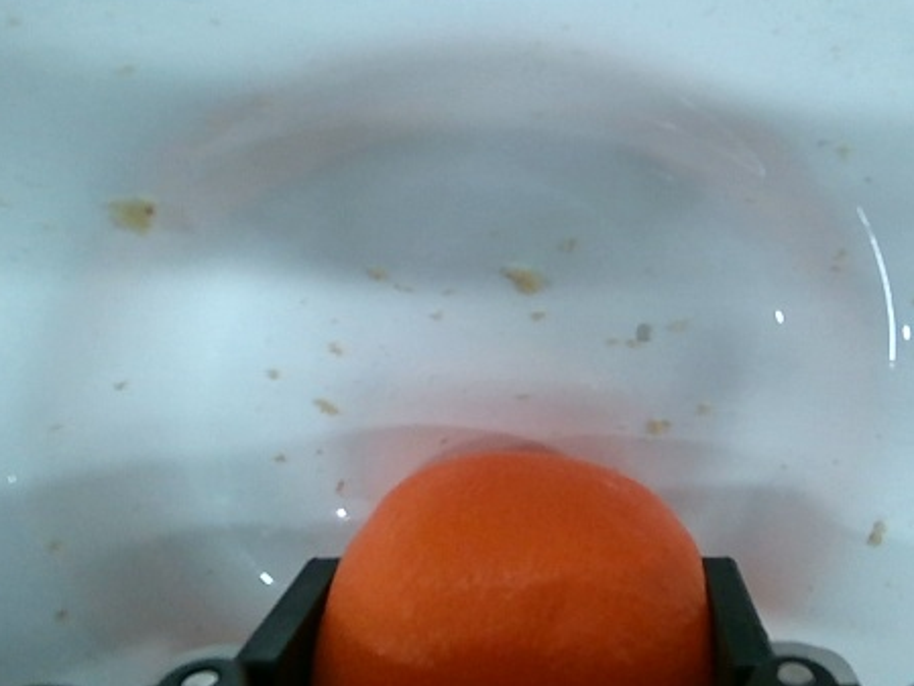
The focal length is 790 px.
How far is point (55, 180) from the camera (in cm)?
12.6
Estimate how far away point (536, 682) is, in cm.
11.6
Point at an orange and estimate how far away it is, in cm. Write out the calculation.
Position in the image: (516, 623)
Edges: (326, 609), (707, 609)
Size in the image = 707 − 326 = 381 px
Physical size ≈ 6.3 cm
Depth = focal length × physical size ÷ size in the image = 790 × 6.3 ÷ 381 = 13.1 cm
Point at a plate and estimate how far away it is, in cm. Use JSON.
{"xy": [367, 135], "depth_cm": 14.0}
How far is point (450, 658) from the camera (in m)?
0.117
